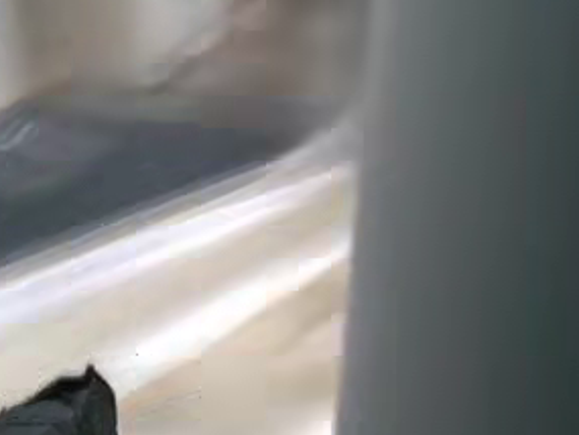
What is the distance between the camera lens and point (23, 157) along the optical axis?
31.04 inches

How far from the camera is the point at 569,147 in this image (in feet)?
0.123

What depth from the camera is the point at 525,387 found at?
0.134 feet

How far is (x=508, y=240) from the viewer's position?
0.130ft

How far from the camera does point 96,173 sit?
0.762 meters

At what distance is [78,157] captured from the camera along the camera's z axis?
31.31 inches

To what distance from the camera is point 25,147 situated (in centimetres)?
80.9

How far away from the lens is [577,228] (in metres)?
0.038
